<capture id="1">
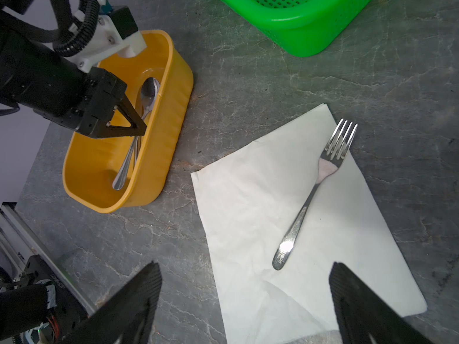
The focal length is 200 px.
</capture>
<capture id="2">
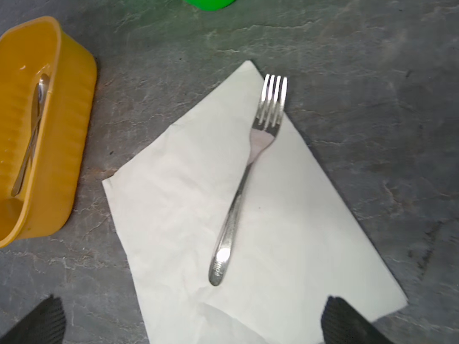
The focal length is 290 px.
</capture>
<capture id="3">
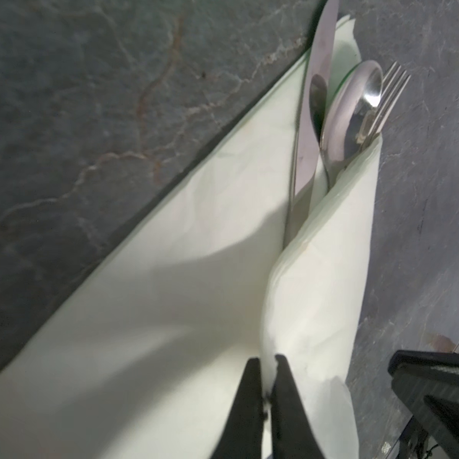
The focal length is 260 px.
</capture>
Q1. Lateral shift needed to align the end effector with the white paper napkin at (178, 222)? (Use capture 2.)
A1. Left 0.9cm

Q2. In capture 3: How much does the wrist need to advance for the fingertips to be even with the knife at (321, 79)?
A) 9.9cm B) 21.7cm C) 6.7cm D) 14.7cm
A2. C

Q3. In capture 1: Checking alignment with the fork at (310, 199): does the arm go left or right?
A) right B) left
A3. A

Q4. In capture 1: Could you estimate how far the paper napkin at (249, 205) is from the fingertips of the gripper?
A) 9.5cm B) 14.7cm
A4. B

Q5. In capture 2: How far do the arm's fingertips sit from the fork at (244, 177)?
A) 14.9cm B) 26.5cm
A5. A

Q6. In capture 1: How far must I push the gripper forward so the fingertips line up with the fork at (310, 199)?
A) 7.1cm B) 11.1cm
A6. B

